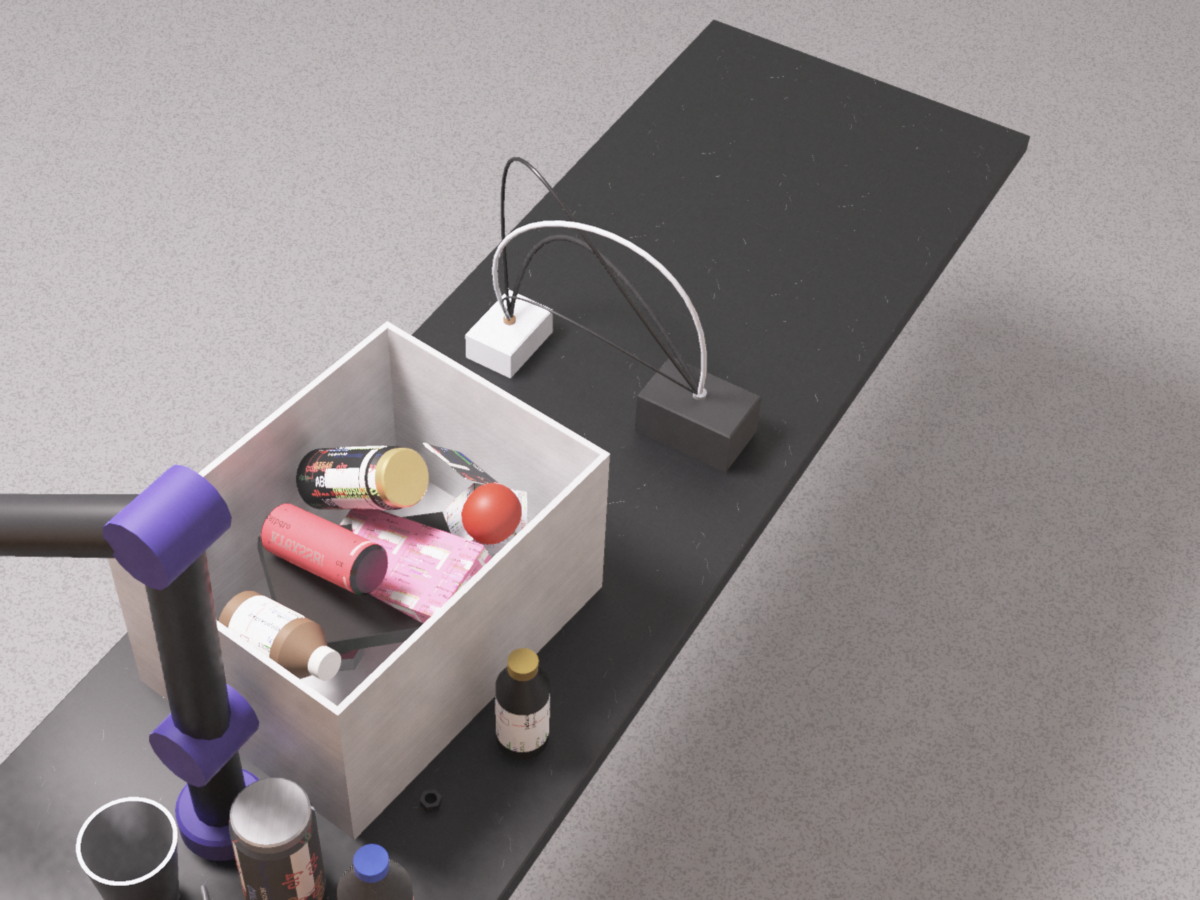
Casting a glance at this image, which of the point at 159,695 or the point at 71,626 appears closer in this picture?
the point at 159,695

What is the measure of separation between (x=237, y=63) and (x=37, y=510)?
2753mm

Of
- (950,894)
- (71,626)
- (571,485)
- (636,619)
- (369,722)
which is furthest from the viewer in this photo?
(71,626)

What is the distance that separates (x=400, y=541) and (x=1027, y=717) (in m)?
1.44

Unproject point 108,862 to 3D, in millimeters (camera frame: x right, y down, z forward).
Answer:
(-460, 386, 1698)

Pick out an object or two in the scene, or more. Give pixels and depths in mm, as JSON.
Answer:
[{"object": "cup", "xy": [131, 851], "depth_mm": 1714}, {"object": "bottle", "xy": [281, 635], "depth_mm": 1706}]

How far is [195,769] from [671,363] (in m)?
0.78

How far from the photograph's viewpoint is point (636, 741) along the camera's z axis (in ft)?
9.46

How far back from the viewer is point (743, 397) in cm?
210.3

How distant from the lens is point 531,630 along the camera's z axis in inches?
74.26

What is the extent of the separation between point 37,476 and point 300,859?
1.76 metres

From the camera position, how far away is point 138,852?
67.63 inches

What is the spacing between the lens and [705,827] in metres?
2.79

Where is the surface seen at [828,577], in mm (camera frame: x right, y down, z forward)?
(393, 219, 3117)

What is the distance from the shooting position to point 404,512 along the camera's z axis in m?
2.05

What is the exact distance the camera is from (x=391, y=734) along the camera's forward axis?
1725 mm

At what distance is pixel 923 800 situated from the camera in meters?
2.83

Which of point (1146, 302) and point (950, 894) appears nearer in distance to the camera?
point (950, 894)
